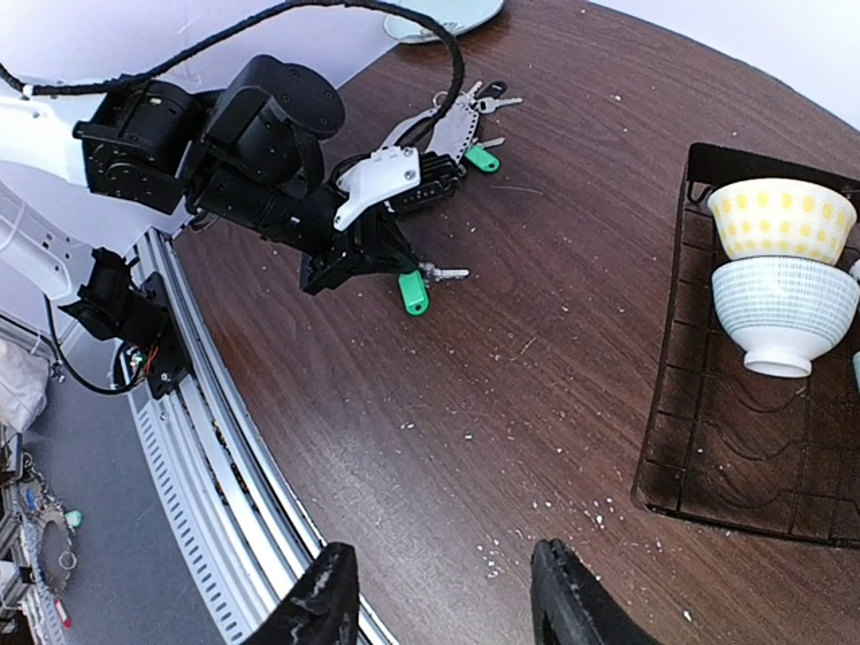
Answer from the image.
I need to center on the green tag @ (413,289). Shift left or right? The side of the gripper that the green tag @ (413,289) is on is the left.
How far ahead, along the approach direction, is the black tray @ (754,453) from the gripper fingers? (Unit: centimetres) The along-axis distance from the fingertips to the black tray @ (754,453) works out to 14.4 cm.
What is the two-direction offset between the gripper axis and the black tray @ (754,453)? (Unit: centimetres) The in-plane displacement from the gripper axis to the black tray @ (754,453) amounts to 23.0 cm to the right and 10.9 cm down.
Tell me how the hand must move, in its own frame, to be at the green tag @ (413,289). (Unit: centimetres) The hand-frame displacement from the fingertips to the green tag @ (413,289) is 2.3 cm to the left, 5.3 cm down and 33.0 cm forward.
